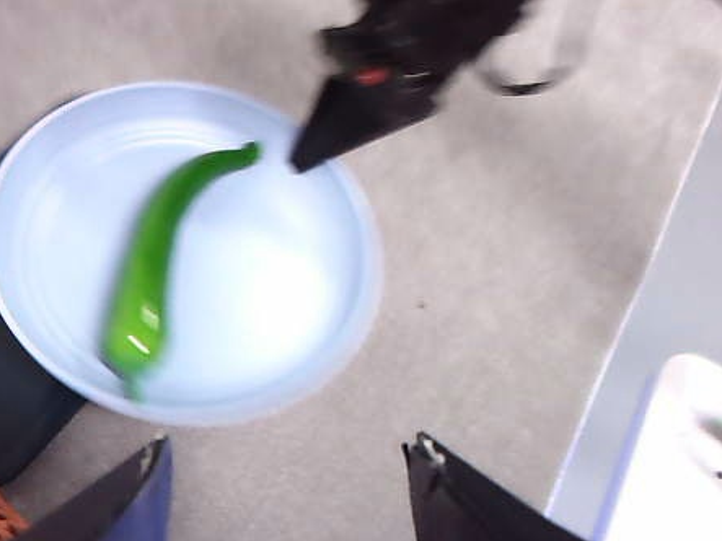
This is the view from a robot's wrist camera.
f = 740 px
Determine whether the pepper at (134, 302) is within 400 mm of the end-effector fingertips.
(1) No (2) Yes
2
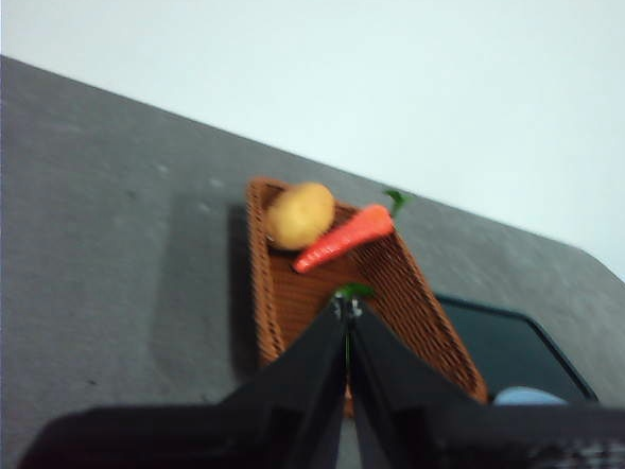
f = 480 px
Determine whether the wicker basket at (291, 298) is within 170 mm of the end-effector fingertips.
(1) Yes (2) No
2
